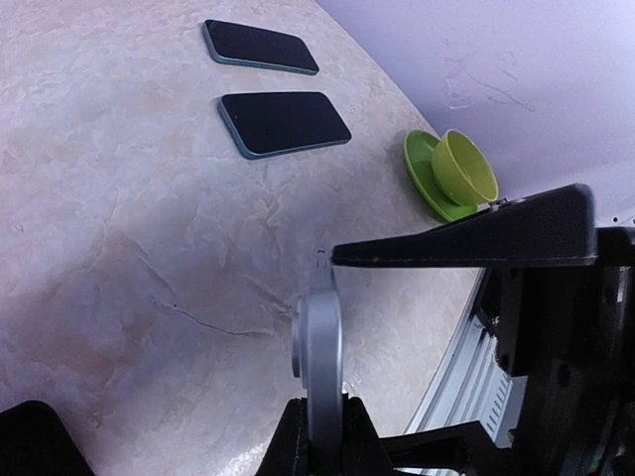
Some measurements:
For the surface at (499, 57) and the surface at (120, 88), which is farther from the camera?
=> The surface at (499, 57).
I want to know how far the surface at (569, 196) is from the camera.
=> 0.077 metres.
So how much further back is the surface at (477, 102) than the surface at (345, 201), then?
=> 0.205 metres.
What's the distance to the surface at (487, 293) from the camera position?
=> 0.403 metres.
